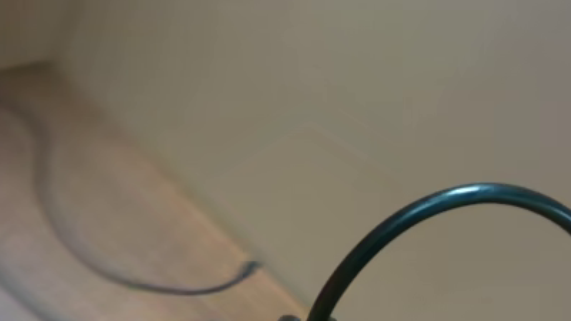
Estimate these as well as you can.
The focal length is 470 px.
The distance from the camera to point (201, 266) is 21 in.
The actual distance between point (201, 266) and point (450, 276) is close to 11 in.
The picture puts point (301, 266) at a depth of 22 in.
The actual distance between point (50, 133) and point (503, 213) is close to 20 in.
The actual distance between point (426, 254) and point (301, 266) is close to 6 in.
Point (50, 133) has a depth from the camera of 22 in.
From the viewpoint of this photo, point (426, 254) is 19 in away.
